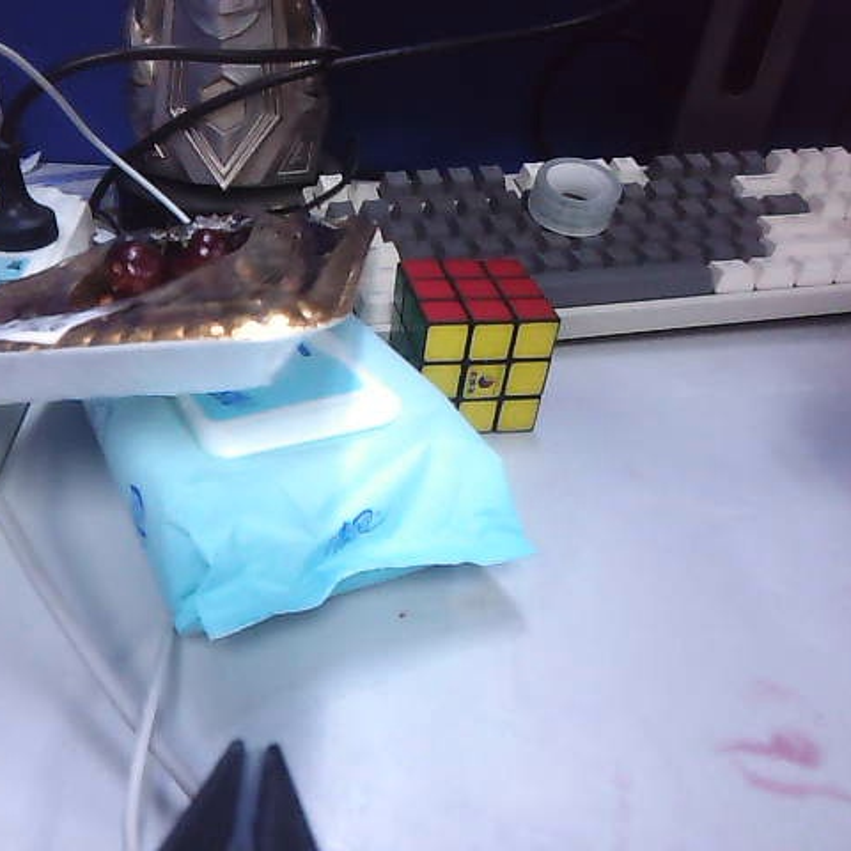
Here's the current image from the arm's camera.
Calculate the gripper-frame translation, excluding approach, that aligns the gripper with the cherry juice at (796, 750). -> 143mm to the right, 116mm down.
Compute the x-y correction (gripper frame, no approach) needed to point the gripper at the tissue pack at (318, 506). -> 3mm to the right, 63mm down.
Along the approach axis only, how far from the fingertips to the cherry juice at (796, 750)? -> 96mm.
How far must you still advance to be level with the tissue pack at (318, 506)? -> 141mm.
